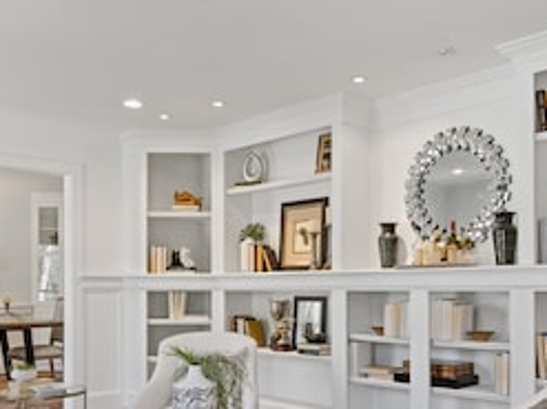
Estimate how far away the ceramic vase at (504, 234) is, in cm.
392.4
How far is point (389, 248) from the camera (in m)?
4.566
